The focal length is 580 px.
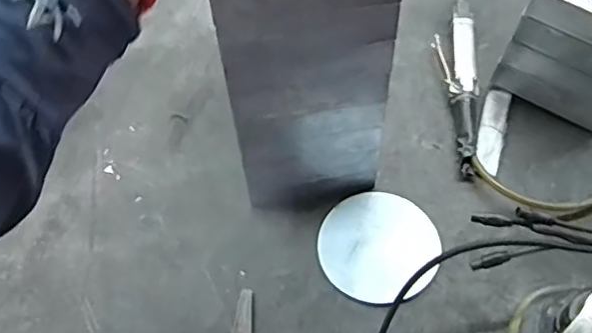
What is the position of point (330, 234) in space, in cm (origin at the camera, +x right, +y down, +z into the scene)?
(3.5, 6.8, 57.3)

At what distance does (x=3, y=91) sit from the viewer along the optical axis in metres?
0.259

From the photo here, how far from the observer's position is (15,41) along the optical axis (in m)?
0.260

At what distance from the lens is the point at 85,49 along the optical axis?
287 mm

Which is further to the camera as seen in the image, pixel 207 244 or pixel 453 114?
pixel 453 114

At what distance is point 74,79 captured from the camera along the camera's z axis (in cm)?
28.9

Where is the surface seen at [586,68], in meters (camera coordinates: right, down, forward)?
(0.292, -0.098, 0.583)

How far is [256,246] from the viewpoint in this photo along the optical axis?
569mm

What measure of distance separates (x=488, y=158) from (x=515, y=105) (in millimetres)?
92

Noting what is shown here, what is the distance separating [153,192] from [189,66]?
170mm

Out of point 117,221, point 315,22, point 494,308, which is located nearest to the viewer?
point 315,22

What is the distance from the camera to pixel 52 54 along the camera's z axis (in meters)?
0.272

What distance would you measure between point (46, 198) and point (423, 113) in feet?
1.379

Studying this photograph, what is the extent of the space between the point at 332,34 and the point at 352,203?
213mm

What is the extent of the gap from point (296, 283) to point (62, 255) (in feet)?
0.770

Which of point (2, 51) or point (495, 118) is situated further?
point (495, 118)

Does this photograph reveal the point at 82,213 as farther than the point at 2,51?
Yes

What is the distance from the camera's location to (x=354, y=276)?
546 mm

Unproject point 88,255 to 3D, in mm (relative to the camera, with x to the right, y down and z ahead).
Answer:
(-204, 88, 579)

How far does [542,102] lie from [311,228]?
296mm

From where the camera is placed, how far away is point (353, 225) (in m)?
0.576

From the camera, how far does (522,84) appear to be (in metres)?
0.642

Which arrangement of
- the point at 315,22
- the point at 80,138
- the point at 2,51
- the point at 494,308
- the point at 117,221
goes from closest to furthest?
the point at 2,51
the point at 315,22
the point at 494,308
the point at 117,221
the point at 80,138
